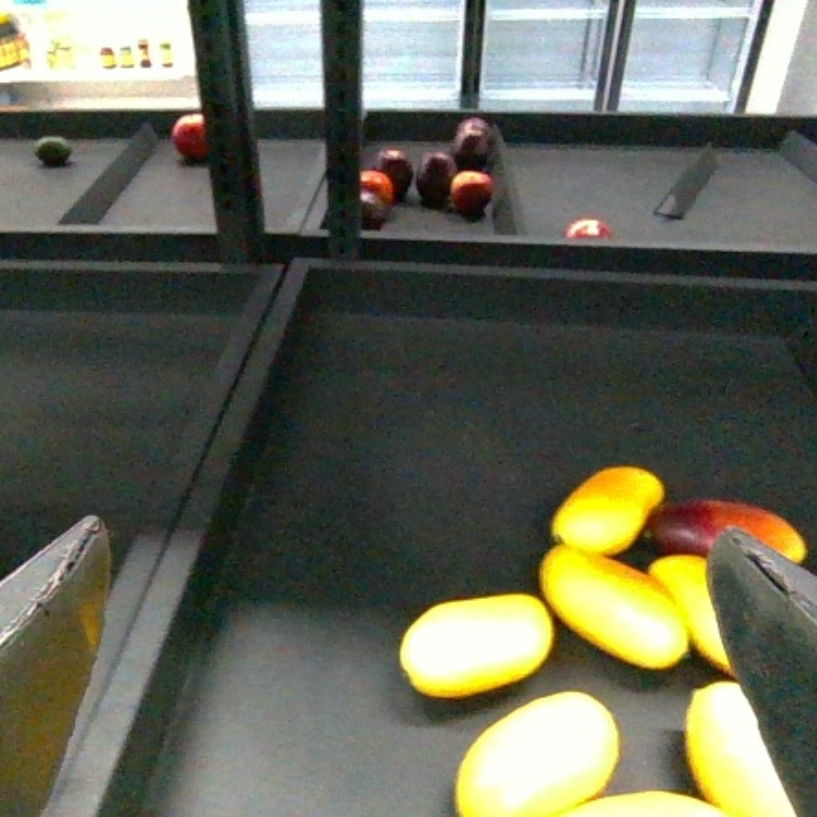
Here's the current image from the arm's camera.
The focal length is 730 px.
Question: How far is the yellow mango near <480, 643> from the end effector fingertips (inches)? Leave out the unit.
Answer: 16.9

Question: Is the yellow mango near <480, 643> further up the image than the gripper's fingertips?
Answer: no

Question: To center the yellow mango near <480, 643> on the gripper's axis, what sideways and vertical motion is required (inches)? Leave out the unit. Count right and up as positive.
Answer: [3.2, -12.9]

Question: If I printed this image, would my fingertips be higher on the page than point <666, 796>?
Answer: yes

